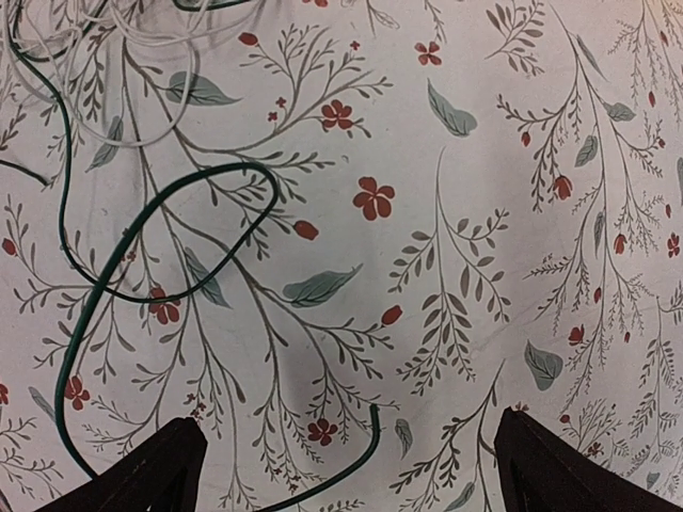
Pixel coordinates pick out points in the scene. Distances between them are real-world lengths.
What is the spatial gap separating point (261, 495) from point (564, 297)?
0.592 ft

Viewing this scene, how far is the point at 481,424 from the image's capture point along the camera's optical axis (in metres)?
0.160

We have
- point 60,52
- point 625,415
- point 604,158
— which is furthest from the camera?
point 625,415

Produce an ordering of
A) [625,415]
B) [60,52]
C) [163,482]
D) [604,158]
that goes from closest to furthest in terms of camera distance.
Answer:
[163,482]
[60,52]
[604,158]
[625,415]

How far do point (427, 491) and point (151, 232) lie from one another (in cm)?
18.5

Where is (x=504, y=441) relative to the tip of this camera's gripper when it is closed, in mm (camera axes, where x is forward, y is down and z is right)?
(-5, 1, 45)

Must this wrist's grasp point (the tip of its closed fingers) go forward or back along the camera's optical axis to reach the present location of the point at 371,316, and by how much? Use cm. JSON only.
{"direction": "forward", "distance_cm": 5.3}

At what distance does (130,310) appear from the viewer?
0.443ft

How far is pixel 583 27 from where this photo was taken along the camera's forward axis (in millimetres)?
142

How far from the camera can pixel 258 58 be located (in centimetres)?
12.9

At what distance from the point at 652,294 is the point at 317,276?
0.202 m

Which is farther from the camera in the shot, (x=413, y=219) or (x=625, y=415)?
(x=625, y=415)

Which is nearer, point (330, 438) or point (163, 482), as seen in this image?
point (163, 482)

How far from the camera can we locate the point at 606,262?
15.8 centimetres

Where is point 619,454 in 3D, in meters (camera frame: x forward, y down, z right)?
(0.182, 0.145, 0.200)

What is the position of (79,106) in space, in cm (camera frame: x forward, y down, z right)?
(12.2, -6.5, -11.6)

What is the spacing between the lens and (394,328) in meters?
0.148

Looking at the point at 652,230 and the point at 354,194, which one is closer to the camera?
the point at 354,194

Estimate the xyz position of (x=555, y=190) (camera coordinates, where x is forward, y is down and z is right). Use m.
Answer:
(0.150, -0.030, 0.100)

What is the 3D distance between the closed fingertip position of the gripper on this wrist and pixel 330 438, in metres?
0.067

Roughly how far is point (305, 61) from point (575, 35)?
0.145m

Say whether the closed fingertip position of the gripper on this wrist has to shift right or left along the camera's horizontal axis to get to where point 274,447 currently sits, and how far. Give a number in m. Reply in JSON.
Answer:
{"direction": "left", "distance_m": 0.033}

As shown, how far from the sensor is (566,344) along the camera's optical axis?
161 millimetres

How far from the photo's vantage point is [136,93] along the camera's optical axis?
12.5 cm

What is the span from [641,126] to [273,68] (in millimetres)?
203

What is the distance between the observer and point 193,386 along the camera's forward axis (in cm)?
14.2

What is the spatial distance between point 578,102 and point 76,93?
23.9 cm
